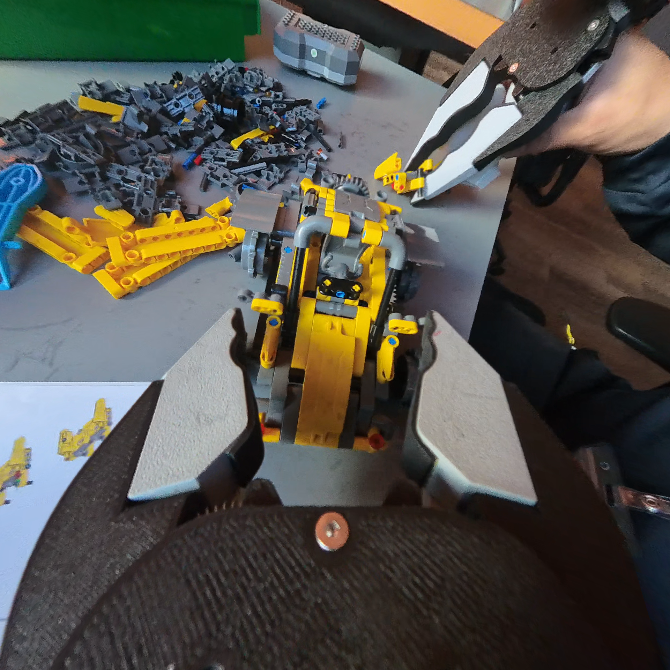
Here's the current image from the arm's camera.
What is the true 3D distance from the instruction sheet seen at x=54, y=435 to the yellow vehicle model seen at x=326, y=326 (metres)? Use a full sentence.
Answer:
As the crow flies, the instruction sheet seen at x=54, y=435 to the yellow vehicle model seen at x=326, y=326 is 0.154 m.
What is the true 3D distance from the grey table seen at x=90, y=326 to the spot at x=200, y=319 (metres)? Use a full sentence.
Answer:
As the crow flies, the grey table seen at x=90, y=326 to the spot at x=200, y=319 is 0.063 m.
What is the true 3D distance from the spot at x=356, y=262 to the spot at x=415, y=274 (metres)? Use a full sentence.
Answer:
As the crow flies, the spot at x=356, y=262 to the spot at x=415, y=274 is 0.046 m.
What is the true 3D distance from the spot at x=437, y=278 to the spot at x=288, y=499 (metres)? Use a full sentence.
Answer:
As the crow flies, the spot at x=437, y=278 to the spot at x=288, y=499 is 0.209 m.
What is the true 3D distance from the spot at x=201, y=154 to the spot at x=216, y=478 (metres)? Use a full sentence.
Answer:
As the crow flies, the spot at x=201, y=154 to the spot at x=216, y=478 is 0.284 m.
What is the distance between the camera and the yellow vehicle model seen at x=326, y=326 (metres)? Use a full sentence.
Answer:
From where the picture was taken, the yellow vehicle model seen at x=326, y=326 is about 0.153 m away.
